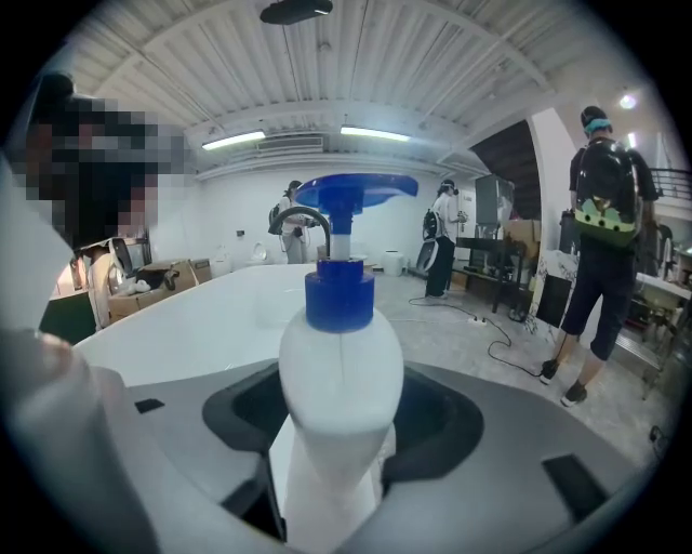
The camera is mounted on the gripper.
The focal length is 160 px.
[request] Of the bathtub at (205, 315) and point (418, 358), which is a longer way from the camera?
[reply] Point (418, 358) is more distant.
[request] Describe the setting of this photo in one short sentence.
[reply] It is an indoor workshop-like room with white walls, a light floor and bright ceiling lights.
[request] Estimate depth: point (380, 171).
[reply] It's roughly 3.3 m from the lens.
[request] How far from the camera would you say point (284, 152) is?
[reply] Roughly 2.6 m.
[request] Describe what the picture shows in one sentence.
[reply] A fisheye view shows a white pump bottle with a blue top held by a gray gripper beside a white tub, with several people wearing backpacks in the room behind.
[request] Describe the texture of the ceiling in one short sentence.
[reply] The ceiling is white and ridged, like corrugated panels, with beams running across it.
[request] Which of point (364, 231) and point (435, 300) is at the greater distance from the camera?
[reply] It would be point (364, 231).
